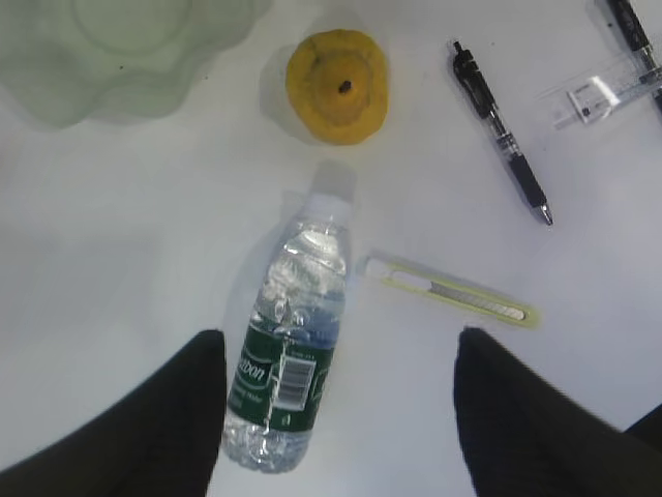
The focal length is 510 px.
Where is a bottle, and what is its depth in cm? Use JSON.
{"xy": [289, 351], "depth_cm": 32.0}
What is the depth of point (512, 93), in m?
0.37
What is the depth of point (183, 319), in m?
0.38
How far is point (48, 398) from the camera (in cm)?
38.2
